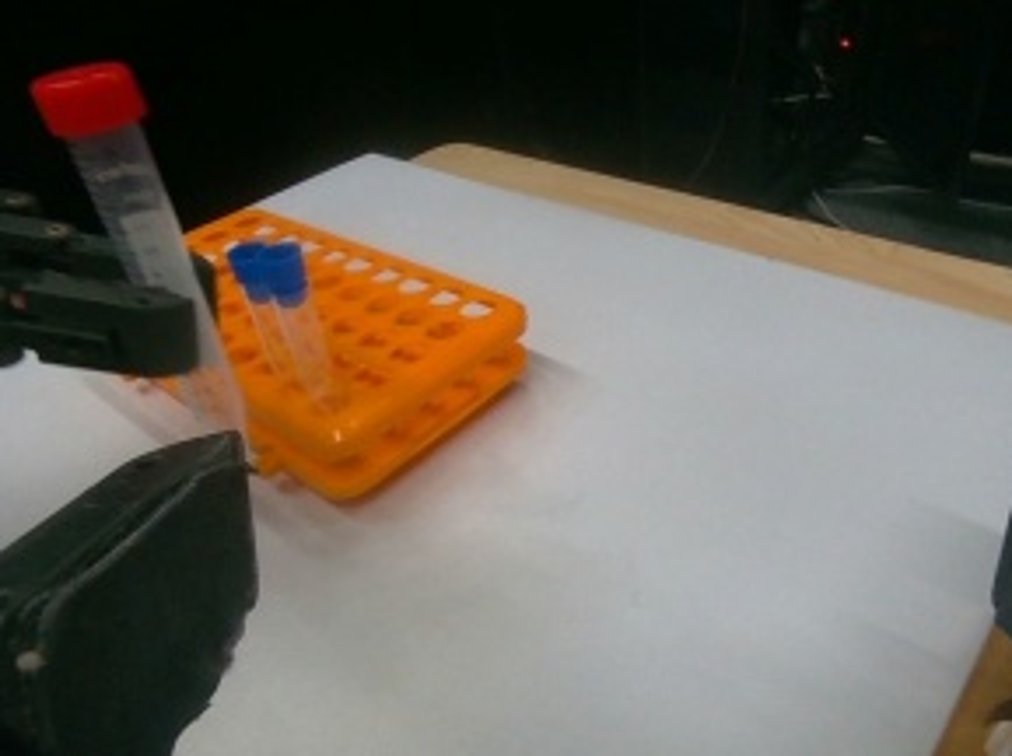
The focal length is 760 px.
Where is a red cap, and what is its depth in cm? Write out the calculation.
Location: (89, 99)
Opposite edges: (81, 69), (96, 130)
Apparent span = sqrt((96 - 81)^2 + (130 - 69)^2) = 63 px
Real span ≈ 1.3 cm
Depth = focal length * real span / apparent span = 760 * 1.3 / 63 = 15.7 cm
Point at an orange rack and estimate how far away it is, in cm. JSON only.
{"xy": [425, 330], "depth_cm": 35.5}
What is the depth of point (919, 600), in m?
0.269
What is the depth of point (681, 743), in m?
0.237
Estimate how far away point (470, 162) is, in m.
0.697
